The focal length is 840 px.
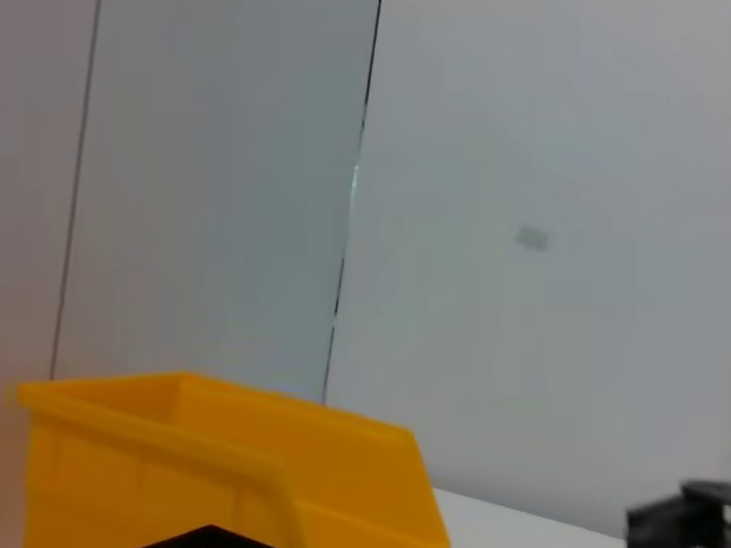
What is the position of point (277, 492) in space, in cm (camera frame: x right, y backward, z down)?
(-4.1, -38.9, 10.1)

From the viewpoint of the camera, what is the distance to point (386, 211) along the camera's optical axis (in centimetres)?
90.4

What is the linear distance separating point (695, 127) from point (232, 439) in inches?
20.87

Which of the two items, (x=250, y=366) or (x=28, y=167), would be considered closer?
(x=28, y=167)

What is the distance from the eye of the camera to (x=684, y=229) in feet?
2.64

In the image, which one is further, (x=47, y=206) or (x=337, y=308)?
(x=337, y=308)

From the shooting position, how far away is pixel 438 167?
886mm

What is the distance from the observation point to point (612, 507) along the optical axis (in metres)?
0.81

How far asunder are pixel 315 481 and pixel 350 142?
45.5 cm

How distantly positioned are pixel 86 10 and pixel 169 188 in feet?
0.47

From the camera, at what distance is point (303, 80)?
786 mm

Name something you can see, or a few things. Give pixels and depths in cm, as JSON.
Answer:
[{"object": "trash can", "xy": [228, 493], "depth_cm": 40.5}]

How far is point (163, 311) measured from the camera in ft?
2.11

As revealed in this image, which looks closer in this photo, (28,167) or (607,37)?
(28,167)

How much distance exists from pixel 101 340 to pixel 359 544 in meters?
0.23

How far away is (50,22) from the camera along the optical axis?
0.51m

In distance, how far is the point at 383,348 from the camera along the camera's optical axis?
901 mm

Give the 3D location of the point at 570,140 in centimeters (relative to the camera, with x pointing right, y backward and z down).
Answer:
(20.2, -84.2, -13.3)
